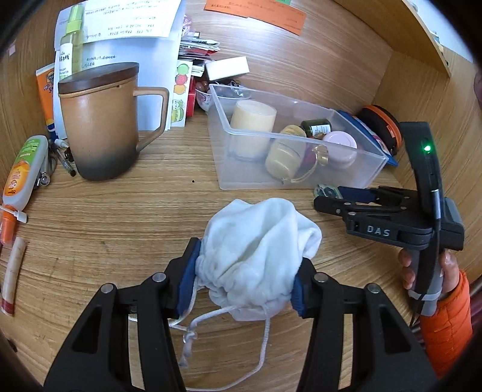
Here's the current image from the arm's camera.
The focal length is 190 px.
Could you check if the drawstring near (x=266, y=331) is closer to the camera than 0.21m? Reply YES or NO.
YES
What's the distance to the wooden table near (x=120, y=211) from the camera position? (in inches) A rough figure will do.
6in.
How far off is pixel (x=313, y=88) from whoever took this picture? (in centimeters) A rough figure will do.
38cm from the camera.
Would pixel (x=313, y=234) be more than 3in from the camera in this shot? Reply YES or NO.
YES
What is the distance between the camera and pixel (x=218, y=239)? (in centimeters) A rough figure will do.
10cm, roughly.
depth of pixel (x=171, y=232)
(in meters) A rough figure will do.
0.15m, roughly.
